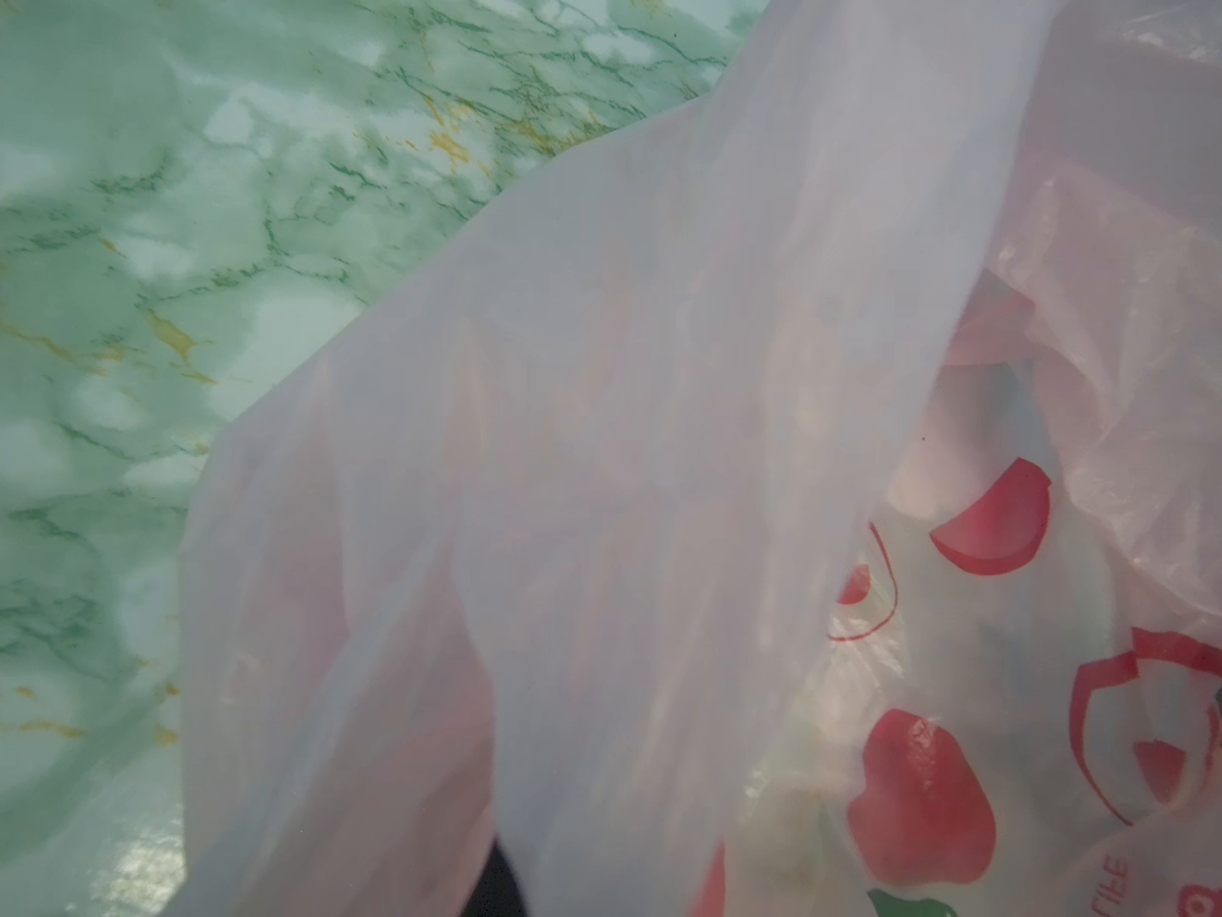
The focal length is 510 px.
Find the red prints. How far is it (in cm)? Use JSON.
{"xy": [924, 801], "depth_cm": 17.4}
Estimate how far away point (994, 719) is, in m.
0.187
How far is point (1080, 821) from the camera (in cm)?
17.9
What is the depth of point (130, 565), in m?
0.119
